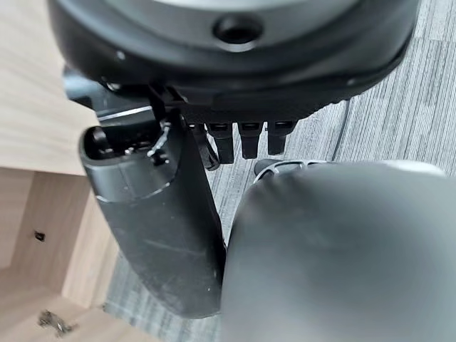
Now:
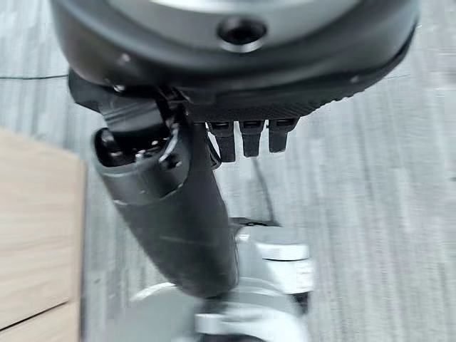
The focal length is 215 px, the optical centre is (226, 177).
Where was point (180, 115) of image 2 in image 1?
on the gripper
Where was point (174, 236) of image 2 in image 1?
on the gripper
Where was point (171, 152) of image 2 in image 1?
moved
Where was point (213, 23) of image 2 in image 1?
moved
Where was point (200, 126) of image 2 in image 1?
on the gripper
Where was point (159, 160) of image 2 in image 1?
moved
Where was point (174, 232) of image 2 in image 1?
on the gripper
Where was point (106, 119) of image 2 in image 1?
on the gripper
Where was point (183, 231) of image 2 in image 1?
on the gripper
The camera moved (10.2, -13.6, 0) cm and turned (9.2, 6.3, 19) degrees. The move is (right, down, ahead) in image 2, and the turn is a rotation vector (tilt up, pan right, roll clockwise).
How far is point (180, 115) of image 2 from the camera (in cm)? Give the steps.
Same point in image 1: it moves with the camera, so can't triangulate
Depth ≈ 6.4 cm
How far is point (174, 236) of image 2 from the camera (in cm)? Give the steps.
Same point in image 1: it moves with the camera, so can't triangulate
Depth ≈ 7.8 cm
